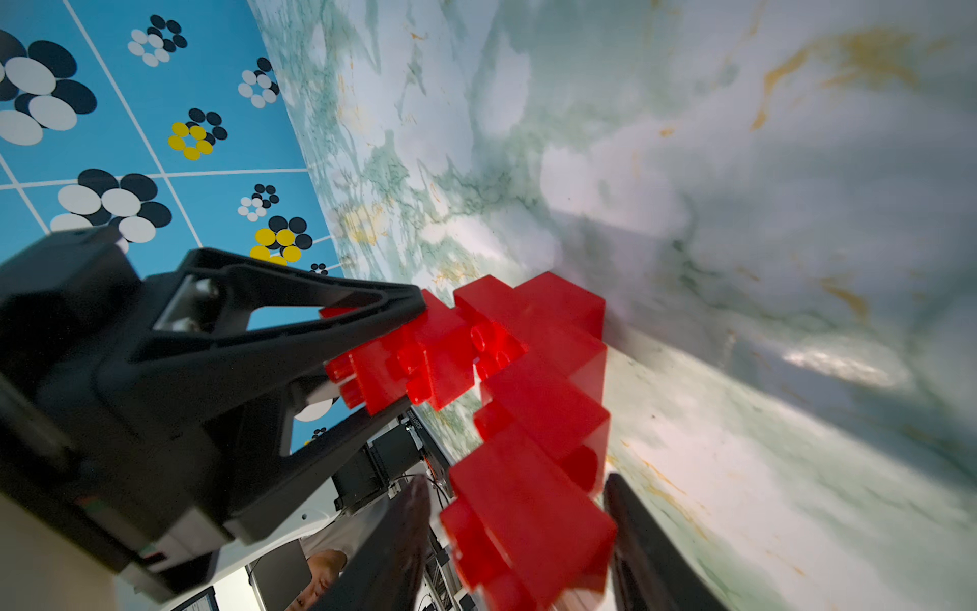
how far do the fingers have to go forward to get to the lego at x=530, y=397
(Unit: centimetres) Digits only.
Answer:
0.7
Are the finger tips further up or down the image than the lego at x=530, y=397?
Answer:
down
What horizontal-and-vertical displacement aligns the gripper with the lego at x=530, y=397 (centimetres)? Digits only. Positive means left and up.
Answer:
(-0.6, 2.6)
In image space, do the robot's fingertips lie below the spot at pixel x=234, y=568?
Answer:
no
